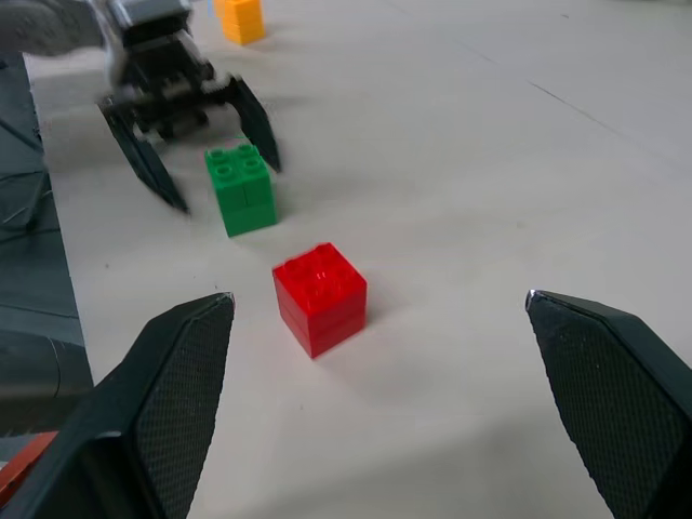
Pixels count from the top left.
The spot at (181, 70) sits 27.9 centimeters from the camera.
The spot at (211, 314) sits 8.6 centimeters from the camera.
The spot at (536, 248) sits 23.3 centimeters from the camera.
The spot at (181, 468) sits 6.7 centimeters from the camera.
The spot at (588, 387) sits 7.7 centimeters from the camera.
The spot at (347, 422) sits 17.2 centimeters from the camera.
